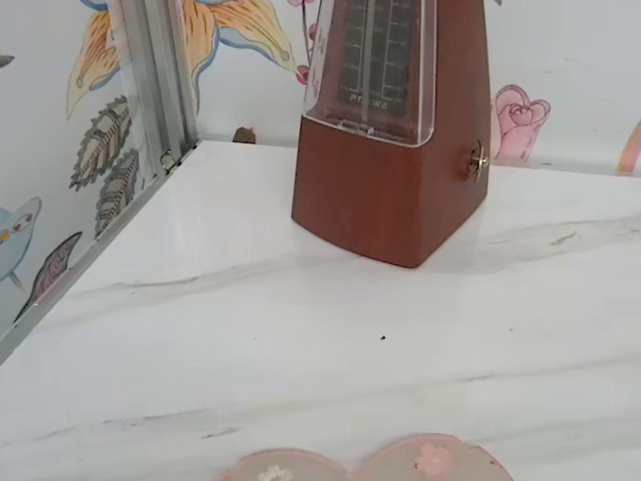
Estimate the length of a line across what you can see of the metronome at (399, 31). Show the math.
Actual span ≈ 9.1 cm
Edges: (319, 24), (485, 39)
Span in the image = √((485 − 319)² + (39 − 24)²) = 167 px
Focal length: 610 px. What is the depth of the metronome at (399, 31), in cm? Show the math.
Distance from the camera = focal length × actual span ÷ span in the image = 610 × 9.1 ÷ 167 = 33.2 cm
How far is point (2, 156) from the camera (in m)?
0.38
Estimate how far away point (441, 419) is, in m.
0.26
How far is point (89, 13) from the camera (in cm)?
43.9
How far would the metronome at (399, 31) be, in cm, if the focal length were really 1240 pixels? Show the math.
Distance from the camera = focal length × actual span ÷ span in the image = 1240 × 9.1 ÷ 167 = 67.6 cm
